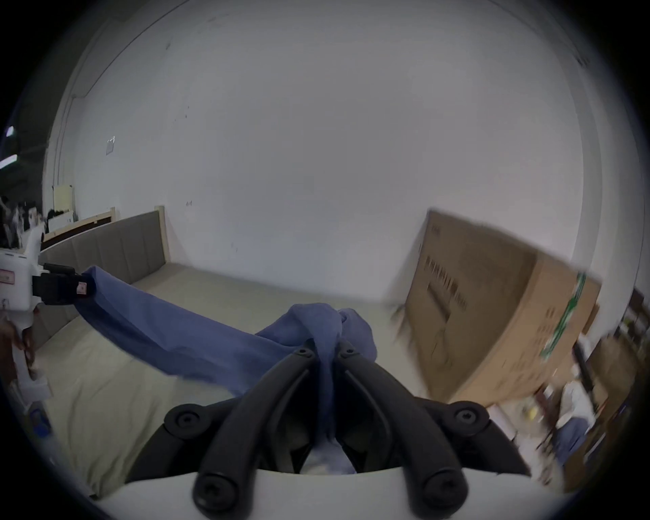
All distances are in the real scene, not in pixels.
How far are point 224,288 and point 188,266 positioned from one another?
42.6 centimetres

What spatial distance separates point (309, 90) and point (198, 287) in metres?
1.083

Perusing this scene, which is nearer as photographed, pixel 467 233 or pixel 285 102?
pixel 467 233

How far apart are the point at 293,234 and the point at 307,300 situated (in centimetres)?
31.6

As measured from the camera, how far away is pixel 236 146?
30.60 inches

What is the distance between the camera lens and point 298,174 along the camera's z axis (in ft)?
2.599

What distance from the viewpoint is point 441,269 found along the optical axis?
0.583 meters

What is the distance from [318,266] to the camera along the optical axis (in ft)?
3.043

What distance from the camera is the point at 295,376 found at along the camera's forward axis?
0.236ft

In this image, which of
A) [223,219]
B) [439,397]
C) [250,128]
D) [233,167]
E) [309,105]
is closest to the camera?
[439,397]

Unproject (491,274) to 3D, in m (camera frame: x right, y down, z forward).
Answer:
(0.371, 0.031, 0.323)

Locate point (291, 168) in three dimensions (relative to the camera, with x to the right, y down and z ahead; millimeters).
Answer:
(-149, -407, 787)

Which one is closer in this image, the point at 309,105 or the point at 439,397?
the point at 439,397

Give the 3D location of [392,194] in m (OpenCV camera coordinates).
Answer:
(0.290, -0.280, 0.763)

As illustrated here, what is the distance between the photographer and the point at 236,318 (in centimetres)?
67.9

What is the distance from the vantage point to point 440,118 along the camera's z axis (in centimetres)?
59.9

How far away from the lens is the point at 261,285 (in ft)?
3.110

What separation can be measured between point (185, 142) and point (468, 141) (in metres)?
1.484

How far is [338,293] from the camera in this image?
0.963 metres

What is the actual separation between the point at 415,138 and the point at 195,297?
1208 millimetres

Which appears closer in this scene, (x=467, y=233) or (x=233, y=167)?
(x=467, y=233)

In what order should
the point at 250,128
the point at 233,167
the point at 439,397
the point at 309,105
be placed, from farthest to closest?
the point at 233,167 > the point at 250,128 > the point at 309,105 > the point at 439,397

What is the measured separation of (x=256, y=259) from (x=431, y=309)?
0.841 m
